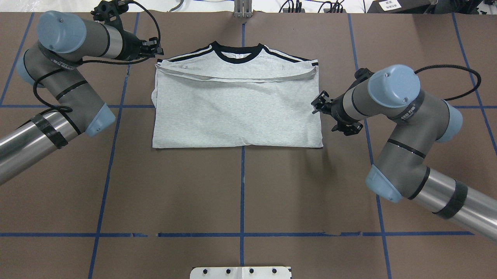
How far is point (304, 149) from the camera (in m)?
0.851
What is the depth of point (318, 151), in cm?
84.9
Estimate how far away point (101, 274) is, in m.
0.716
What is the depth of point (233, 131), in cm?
84.3
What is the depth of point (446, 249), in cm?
75.3
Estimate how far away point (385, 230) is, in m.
0.764
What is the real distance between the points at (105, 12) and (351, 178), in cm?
79.4
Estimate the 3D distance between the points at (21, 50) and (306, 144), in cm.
105.8
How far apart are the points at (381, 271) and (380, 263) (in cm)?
1.9
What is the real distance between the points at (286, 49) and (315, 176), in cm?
47.3
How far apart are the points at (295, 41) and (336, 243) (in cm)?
69.1
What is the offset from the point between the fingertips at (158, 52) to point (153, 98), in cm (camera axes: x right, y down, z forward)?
-3.5, 12.9, 6.3
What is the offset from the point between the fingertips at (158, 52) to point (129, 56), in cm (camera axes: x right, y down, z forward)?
-2.3, 5.6, -14.7
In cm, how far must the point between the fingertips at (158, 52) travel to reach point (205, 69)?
16.8
